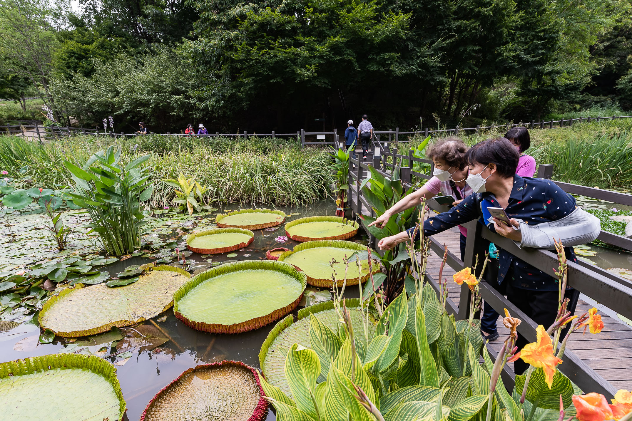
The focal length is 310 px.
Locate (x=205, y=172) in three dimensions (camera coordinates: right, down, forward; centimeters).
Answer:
(-212, -71, 598)

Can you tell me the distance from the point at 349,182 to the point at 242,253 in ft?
7.30

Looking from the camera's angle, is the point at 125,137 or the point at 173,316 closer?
the point at 173,316

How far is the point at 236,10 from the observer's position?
1153 cm

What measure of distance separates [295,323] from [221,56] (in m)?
12.8

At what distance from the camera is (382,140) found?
11841 millimetres

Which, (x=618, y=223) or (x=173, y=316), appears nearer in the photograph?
(x=173, y=316)

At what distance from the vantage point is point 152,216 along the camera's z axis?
16.3ft

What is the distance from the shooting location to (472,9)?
13.0 m

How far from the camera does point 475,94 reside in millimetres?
17363

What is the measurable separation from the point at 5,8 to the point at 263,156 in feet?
71.2

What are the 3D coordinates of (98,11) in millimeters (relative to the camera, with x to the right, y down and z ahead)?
(-14272, -13006, 21030)

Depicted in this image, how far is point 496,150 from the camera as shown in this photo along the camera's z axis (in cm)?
123

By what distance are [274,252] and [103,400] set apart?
1992 mm

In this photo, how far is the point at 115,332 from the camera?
2.20 meters

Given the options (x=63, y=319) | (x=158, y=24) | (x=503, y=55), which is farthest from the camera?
(x=158, y=24)

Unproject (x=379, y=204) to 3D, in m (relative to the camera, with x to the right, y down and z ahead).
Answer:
(0.49, -0.04, 2.38)

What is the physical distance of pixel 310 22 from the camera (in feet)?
41.8

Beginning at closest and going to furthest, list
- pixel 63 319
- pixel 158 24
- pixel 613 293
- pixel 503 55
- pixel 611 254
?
pixel 613 293, pixel 63 319, pixel 611 254, pixel 503 55, pixel 158 24

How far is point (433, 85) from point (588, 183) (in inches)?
459

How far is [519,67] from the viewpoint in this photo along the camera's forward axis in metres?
13.8

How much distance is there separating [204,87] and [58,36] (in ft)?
49.8

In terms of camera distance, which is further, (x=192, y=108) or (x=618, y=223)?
(x=192, y=108)
